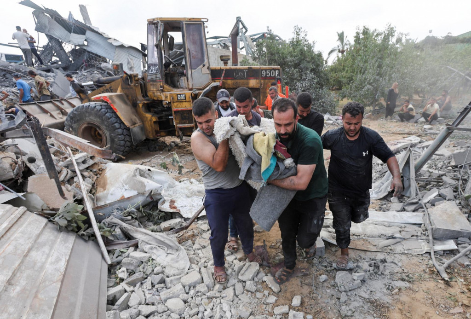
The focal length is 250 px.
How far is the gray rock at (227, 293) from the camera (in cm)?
237.9
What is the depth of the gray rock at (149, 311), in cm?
218.9
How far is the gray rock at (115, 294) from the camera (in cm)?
230.4
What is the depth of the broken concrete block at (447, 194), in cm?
353.3
